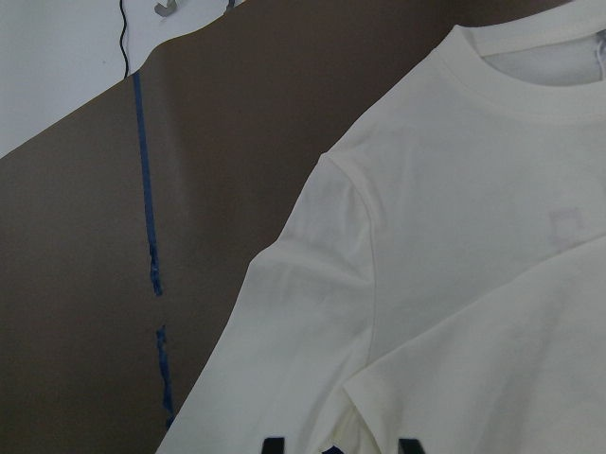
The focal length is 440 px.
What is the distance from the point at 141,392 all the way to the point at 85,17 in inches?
26.23

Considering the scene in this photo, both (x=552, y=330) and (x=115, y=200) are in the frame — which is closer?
(x=552, y=330)

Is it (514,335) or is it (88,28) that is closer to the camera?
(514,335)

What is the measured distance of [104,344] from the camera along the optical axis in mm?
420

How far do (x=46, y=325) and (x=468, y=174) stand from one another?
44.3cm

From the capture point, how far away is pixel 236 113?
0.405m

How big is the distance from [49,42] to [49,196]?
1.425 feet

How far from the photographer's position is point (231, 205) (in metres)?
0.385

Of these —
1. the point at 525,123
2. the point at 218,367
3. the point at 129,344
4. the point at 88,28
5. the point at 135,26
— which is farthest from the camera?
the point at 88,28

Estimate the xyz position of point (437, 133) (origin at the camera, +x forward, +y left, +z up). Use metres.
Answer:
(0.312, -0.095, 0.065)

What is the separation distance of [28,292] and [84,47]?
1.478ft

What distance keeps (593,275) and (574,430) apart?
86 mm

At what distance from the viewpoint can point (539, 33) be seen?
0.294 m

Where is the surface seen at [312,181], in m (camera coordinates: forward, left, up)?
(0.352, -0.007, 0.036)

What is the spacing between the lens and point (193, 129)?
426 millimetres

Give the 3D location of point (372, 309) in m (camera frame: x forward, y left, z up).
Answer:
(0.306, -0.048, -0.059)

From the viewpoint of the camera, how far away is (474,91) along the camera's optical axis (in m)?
0.306

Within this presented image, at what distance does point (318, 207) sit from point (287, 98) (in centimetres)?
10.7

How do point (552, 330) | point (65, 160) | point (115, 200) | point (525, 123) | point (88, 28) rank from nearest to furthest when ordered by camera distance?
point (552, 330) < point (525, 123) < point (115, 200) < point (65, 160) < point (88, 28)

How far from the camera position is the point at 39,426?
43.8 cm

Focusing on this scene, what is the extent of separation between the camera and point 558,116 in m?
0.278

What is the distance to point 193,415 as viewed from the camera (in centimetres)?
35.5

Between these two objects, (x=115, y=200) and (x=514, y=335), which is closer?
(x=514, y=335)
